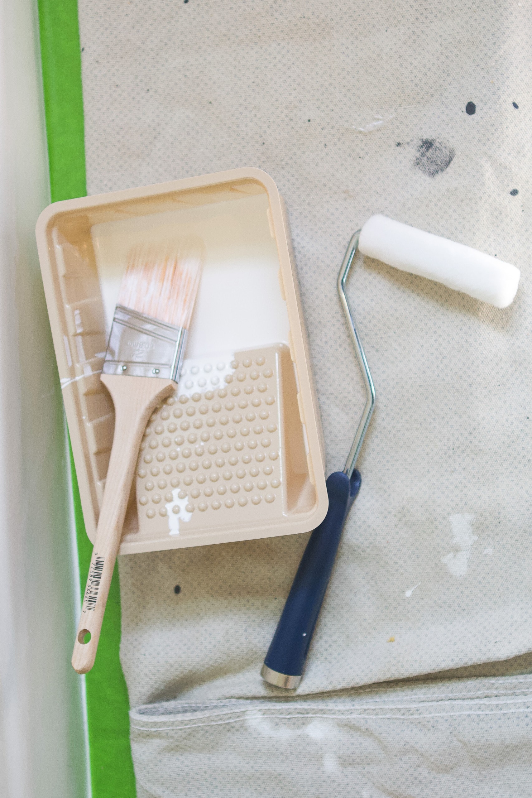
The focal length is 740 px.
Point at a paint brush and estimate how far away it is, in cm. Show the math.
Pixel: (136, 397)
Endpoints: (78, 672), (170, 241)
Apparent size = √((170 − 78)² + (672 − 241)²) = 441 px
Actual size ≈ 27.4 cm
Depth = focal length × actual size / apparent size = 740 × 27.4 / 441 = 46.0 cm
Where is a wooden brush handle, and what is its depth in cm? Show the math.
Pixel: (115, 499)
Endpoints: (79, 671), (141, 377)
Apparent size = √((141 − 79)² + (671 − 377)²) = 300 px
Actual size ≈ 17.9 cm
Depth = focal length × actual size / apparent size = 740 × 17.9 / 300 = 44.2 cm
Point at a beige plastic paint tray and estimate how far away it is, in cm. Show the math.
Pixel: (225, 372)
Endpoints: (148, 187), (237, 539)
Apparent size = √((237 − 148)² + (539 − 187)²) = 363 px
Actual size ≈ 22.3 cm
Depth = focal length × actual size / apparent size = 740 × 22.3 / 363 = 45.5 cm
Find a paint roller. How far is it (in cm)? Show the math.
Pixel: (347, 482)
Endpoints: (270, 683), (439, 239)
Apparent size = √((439 − 270)² + (683 − 239)²) = 475 px
Actual size ≈ 30.2 cm
Depth = focal length × actual size / apparent size = 740 × 30.2 / 475 = 47.0 cm
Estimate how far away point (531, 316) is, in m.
0.490
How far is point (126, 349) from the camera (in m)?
0.463
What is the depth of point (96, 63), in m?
0.512
